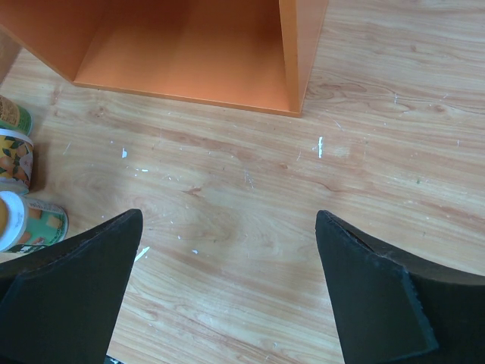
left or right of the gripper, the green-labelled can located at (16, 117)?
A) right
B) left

B

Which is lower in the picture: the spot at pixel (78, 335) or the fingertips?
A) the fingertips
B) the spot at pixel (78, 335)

B

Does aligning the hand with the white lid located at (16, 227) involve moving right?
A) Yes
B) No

B

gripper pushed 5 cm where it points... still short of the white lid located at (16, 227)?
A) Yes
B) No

A

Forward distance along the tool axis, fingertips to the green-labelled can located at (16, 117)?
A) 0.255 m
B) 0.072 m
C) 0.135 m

A

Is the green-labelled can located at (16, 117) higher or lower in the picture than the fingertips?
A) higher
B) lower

A

